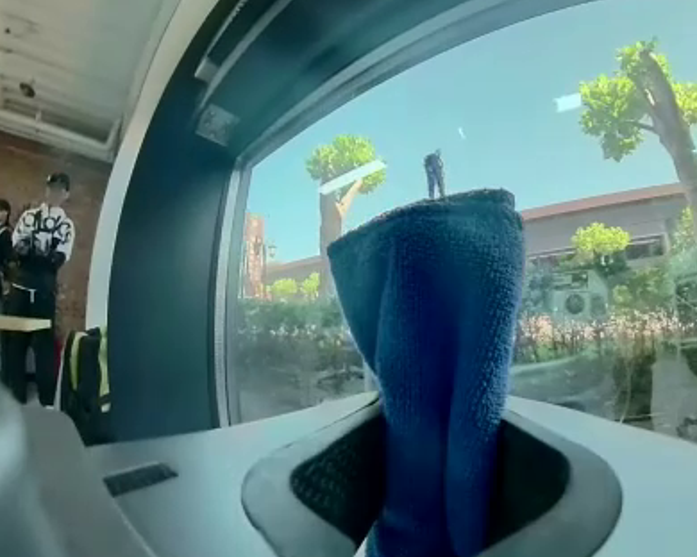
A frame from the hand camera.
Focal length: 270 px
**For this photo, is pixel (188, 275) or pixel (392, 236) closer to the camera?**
pixel (392, 236)

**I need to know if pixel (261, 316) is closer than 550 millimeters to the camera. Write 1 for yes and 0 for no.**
1

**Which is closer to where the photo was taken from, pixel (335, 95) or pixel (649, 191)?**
pixel (649, 191)

